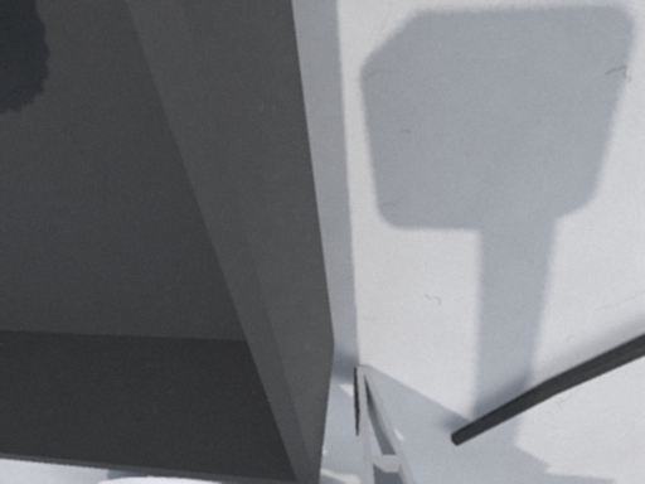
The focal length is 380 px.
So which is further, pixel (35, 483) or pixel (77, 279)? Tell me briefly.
Pixel (35, 483), by depth.
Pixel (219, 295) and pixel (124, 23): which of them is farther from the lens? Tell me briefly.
pixel (219, 295)
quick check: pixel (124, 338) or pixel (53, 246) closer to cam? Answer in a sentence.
Pixel (53, 246) is nearer the lens.
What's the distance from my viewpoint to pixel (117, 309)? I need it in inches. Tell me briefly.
Estimated at 4 inches.
